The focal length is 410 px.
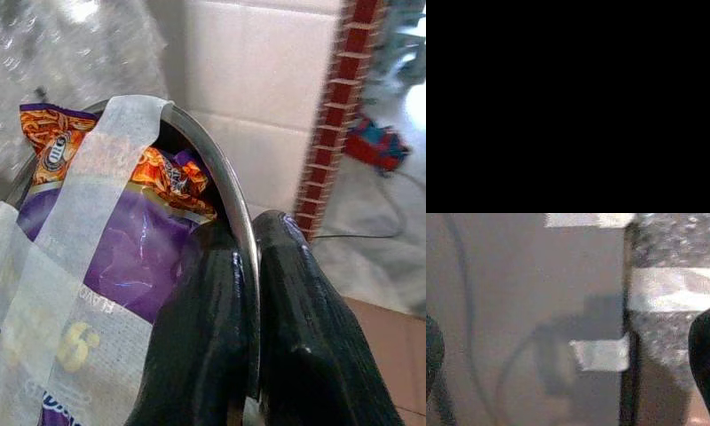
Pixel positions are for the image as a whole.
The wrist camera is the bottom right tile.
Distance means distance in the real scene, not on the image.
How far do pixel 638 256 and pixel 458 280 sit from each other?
0.534 ft

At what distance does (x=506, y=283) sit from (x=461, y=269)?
43mm

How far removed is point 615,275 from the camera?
312 millimetres

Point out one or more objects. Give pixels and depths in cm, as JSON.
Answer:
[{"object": "grey fridge", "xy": [516, 274], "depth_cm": 34.1}]

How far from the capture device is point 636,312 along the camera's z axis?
0.322 meters

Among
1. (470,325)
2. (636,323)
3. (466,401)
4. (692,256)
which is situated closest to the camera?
(692,256)

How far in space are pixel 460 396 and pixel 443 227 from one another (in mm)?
225

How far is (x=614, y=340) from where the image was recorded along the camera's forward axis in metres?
0.357

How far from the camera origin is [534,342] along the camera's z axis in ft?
1.272

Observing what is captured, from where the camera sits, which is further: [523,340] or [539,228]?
[523,340]

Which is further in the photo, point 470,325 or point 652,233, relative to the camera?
point 470,325

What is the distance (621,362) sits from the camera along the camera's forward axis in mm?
372

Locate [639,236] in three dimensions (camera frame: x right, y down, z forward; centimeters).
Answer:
(4.9, -5.7, 28.4)

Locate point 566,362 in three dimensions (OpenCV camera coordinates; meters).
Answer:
(-0.002, 0.040, 0.392)

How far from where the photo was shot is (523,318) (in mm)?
371

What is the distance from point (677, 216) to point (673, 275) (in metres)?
0.042

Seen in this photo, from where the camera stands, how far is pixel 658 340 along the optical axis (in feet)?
1.060

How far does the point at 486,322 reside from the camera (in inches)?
15.21
